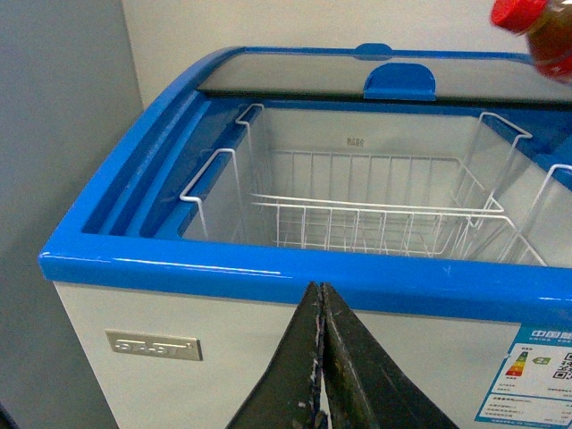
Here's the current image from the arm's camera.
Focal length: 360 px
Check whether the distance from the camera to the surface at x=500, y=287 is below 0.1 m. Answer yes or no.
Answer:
No
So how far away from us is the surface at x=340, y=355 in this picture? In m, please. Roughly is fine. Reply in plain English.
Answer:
The camera is separated from the surface at x=340, y=355 by 0.07 m.
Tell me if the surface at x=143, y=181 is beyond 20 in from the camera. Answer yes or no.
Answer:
No
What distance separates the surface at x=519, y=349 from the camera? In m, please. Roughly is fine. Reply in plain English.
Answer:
The surface at x=519, y=349 sits 0.22 m from the camera.
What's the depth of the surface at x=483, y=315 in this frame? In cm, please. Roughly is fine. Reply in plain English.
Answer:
From the viewpoint of this photo, the surface at x=483, y=315 is 21 cm away.
